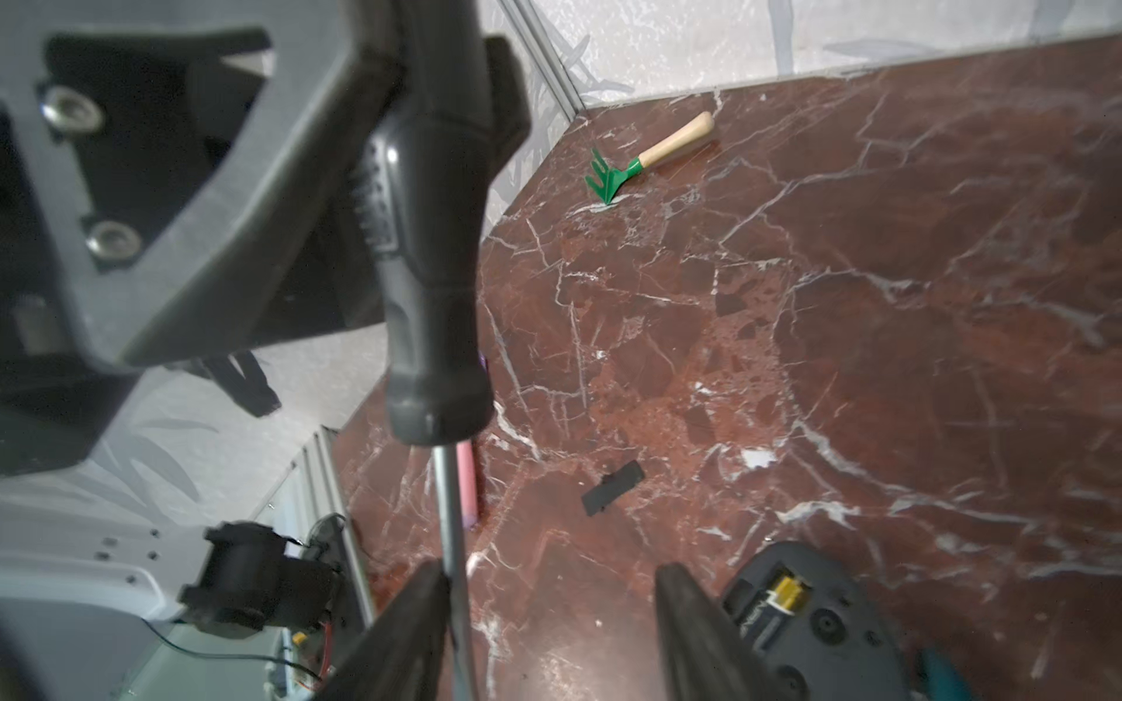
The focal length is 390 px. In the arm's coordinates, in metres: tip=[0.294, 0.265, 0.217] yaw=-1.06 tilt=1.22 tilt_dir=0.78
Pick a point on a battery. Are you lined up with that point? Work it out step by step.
Battery: pixel (768, 611)
Spot straight below the gripper: (757, 643)
Error right in the image ≈ 0.019 m
Error up in the image ≈ 0.009 m
Image right, in the arm's axes = (cos(yaw), sin(yaw)) = (cos(-1.06), sin(-1.06)) = (0.489, -0.872)
Image up, in the arm's axes = (-sin(yaw), cos(yaw)) = (0.872, 0.489)
Move = error right · image right + error up · image up = 0.019 · (0.489, -0.872) + 0.009 · (0.872, 0.489) = (0.017, -0.012) m
New position = tip + move = (0.294, 0.265) + (0.017, -0.012) = (0.311, 0.253) m
Length of the move = √(0.017² + (-0.012)²) = 0.021 m
Lined up (within 0.02 m)? 0.021 ≥ 0.02, so no
